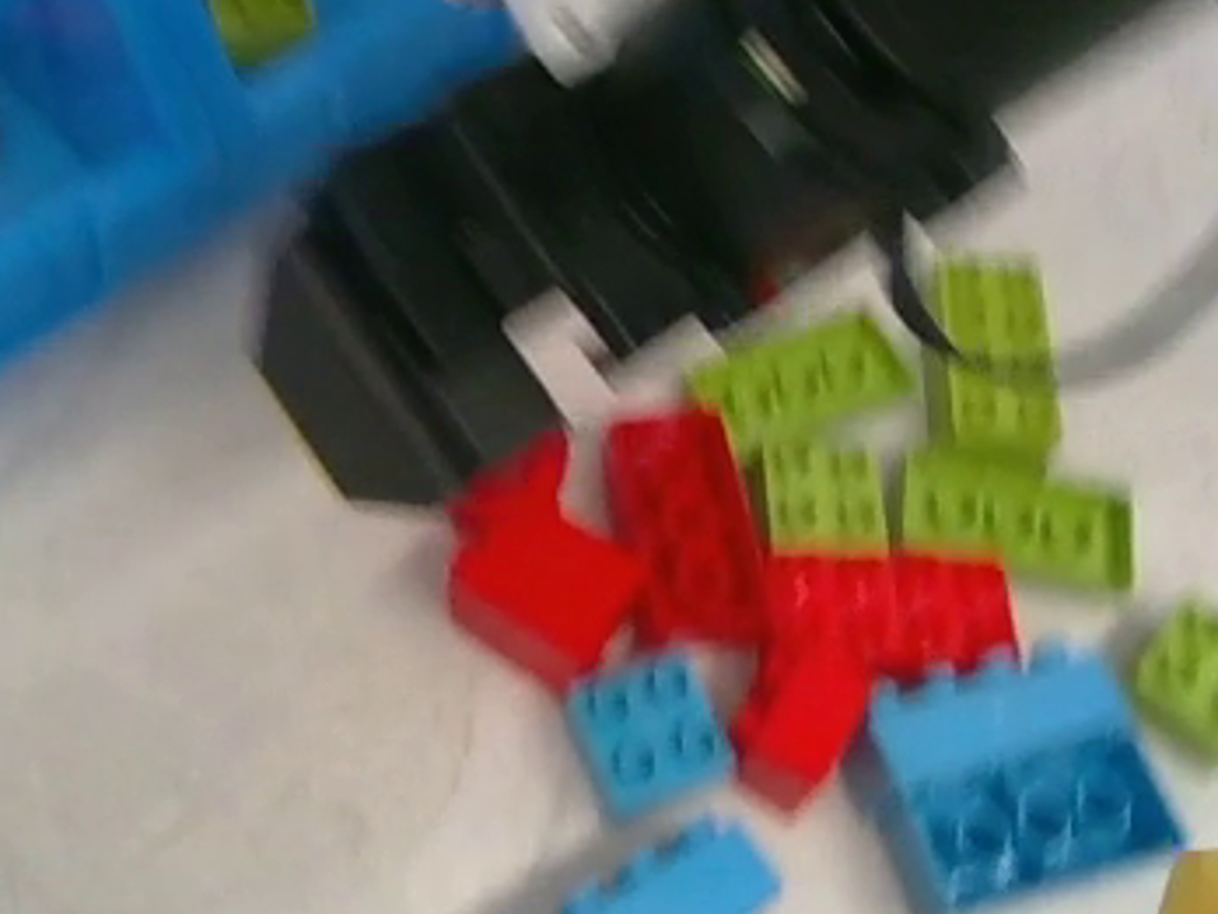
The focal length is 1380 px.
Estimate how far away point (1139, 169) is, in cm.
46.3
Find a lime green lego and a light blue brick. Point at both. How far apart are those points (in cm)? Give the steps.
Lime green lego: at (1058, 534), depth: about 38.2 cm
Light blue brick: at (677, 894), depth: about 30.4 cm
Difference in the image plane: about 14.0 cm
Depth difference = 38.2 - 30.4 = 7.8 cm
Total distance = sqrt(difference in the image plane^2 + depth difference^2) = sqrt(14.0^2 + 7.8^2) = 16.0 cm
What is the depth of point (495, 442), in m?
0.243
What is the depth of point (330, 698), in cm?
35.7
